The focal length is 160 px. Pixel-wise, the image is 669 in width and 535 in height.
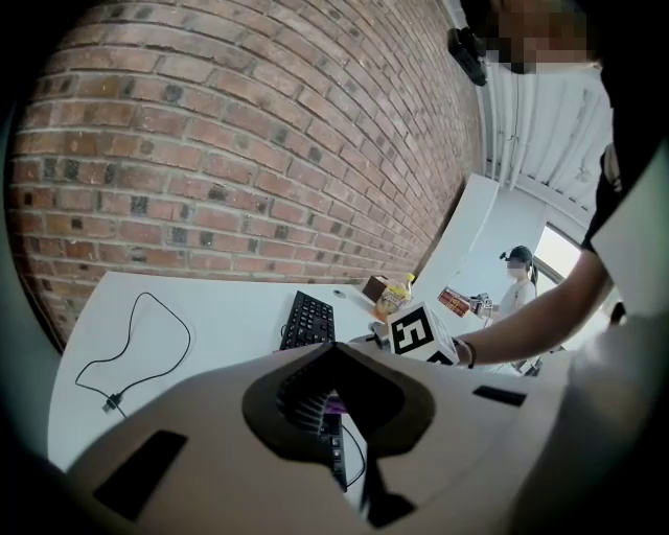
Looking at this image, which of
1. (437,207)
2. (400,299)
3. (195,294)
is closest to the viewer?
(195,294)

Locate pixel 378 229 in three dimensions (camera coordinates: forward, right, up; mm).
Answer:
(720, 213, 179)

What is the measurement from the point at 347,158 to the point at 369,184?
0.471 feet

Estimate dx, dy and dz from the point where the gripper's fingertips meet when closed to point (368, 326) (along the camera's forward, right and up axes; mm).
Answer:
(398, 109, -148)

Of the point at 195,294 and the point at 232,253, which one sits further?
the point at 232,253

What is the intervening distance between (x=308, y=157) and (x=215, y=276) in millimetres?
415

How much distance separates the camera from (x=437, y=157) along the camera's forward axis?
2.297 ft

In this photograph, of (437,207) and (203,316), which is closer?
(203,316)

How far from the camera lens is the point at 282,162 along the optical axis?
33.9cm

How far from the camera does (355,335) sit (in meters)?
0.44

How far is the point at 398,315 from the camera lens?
0.666ft

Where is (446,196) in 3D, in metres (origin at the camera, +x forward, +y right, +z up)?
(1.036, 0.897, 0.558)

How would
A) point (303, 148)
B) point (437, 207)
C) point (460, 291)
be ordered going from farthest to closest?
point (460, 291) → point (437, 207) → point (303, 148)

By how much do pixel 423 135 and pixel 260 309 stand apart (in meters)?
0.96

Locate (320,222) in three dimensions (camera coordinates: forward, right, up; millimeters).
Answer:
(507, -44, 149)

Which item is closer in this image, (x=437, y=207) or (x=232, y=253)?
(x=232, y=253)

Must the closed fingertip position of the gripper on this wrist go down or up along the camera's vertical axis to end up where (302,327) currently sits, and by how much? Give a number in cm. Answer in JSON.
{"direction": "down", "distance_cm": 8.7}

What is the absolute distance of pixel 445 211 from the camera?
1167 millimetres

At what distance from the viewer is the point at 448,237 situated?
1.17m

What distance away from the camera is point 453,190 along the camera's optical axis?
106.5 cm

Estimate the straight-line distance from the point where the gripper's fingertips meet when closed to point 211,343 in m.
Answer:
0.28

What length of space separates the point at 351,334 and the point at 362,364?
1.273ft

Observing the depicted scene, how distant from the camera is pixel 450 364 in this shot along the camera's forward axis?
144mm

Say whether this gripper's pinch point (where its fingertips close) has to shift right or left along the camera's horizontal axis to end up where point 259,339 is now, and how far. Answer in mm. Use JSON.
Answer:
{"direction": "left", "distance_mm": 163}

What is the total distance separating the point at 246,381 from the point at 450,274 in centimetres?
149.4

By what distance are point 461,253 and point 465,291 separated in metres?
1.09

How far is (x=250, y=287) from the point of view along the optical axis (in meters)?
0.43
